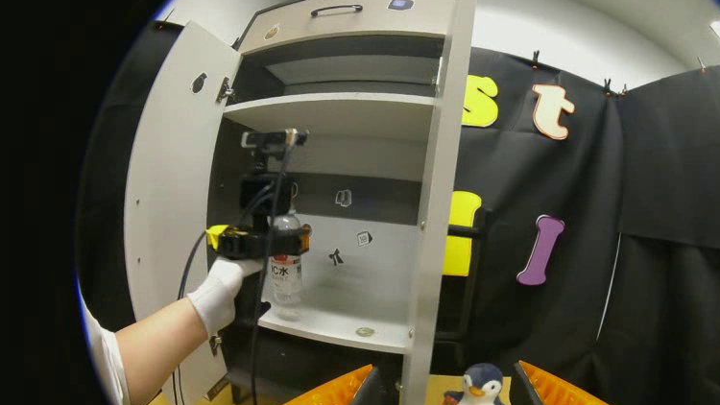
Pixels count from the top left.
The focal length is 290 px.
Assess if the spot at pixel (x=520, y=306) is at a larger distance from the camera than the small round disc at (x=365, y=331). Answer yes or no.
Yes
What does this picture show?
A gloved hand holds a black gripper device around a clear bottle inside an open cabinet, beside a black curtain decorated with colourful letters.
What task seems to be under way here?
Someone seems to be using a hand-held gripper to place a bottle on a cabinet shelf or take one off it.
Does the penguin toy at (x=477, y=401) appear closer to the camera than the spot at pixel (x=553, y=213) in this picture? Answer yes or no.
Yes
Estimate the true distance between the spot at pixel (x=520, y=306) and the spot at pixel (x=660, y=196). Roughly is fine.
It comes to 688 mm.
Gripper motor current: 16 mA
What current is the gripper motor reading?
The gripper motor current reads 16 mA.
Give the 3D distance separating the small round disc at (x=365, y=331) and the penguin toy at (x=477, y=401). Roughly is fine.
The distance is about 280 mm.
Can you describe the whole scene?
A pale cabinet with its door open stands against black curtains, and a white-gloved hand is holding a black gripper device at a clear bottle inside it. Stickers dot the cabinet, and yellow, white and purple letter shapes hang on the curtain to the right. At the bottom edge are two orange and black gripper fingers, with a penguin toy between them.
